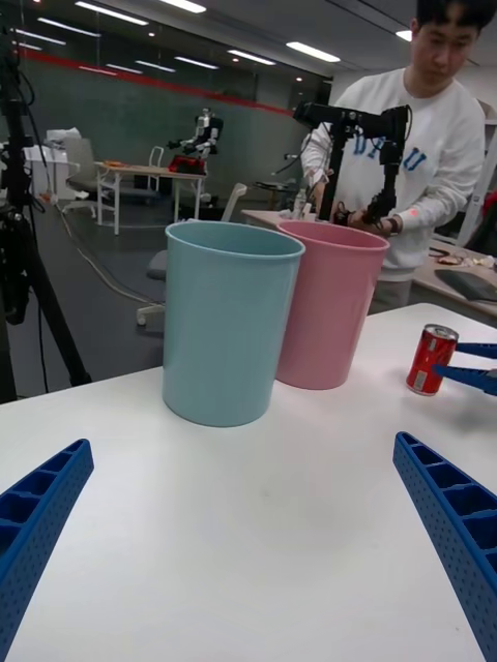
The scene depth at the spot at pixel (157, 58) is 473 centimetres.
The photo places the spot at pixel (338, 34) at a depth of 442 centimetres.
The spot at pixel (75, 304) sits 252 centimetres from the camera.
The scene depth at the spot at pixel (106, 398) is 47 centimetres.
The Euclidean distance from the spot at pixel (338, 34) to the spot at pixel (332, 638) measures 550 centimetres.
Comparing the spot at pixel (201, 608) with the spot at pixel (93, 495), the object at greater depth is the spot at pixel (93, 495).
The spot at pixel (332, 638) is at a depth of 28 centimetres.
